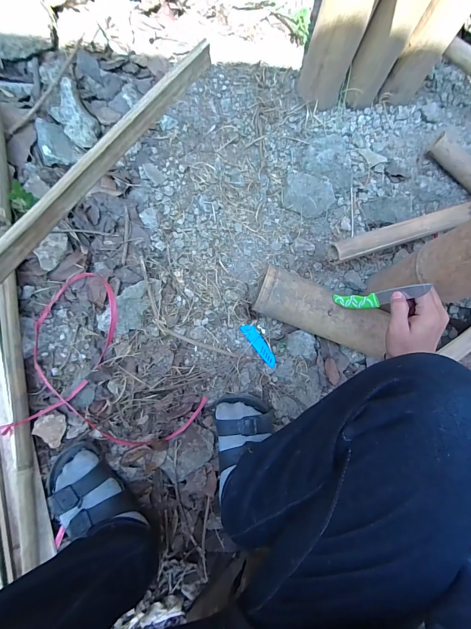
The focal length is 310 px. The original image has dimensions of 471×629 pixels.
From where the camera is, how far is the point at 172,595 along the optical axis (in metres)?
0.543

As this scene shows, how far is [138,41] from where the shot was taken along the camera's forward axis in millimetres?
703

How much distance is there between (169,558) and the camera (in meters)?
0.543

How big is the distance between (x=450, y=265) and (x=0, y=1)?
913mm

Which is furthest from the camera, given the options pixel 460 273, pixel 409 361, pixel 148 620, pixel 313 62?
pixel 313 62

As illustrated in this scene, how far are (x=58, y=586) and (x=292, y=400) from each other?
42.5 centimetres

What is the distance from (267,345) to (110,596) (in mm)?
430

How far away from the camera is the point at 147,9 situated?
713 mm

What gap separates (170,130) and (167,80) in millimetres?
418

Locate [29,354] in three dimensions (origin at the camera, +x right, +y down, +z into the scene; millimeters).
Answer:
(-352, 73, 565)

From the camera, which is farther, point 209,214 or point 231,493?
point 209,214

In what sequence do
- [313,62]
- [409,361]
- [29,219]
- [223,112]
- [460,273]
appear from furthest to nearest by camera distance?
[223,112], [313,62], [460,273], [409,361], [29,219]

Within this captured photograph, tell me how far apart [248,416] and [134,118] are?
1.473 feet

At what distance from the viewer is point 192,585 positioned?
0.539 m

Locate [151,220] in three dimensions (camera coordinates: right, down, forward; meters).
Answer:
(-0.163, -0.183, 0.646)

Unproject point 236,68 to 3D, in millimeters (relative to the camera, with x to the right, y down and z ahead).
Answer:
(6, -528, 711)

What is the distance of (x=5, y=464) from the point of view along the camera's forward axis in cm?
51.4

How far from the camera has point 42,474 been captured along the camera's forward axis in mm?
544

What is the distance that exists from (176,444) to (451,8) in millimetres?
885

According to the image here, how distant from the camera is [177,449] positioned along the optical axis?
1.862ft

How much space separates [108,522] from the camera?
0.484 m

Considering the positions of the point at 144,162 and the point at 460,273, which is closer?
the point at 460,273

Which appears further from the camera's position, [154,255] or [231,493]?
[154,255]
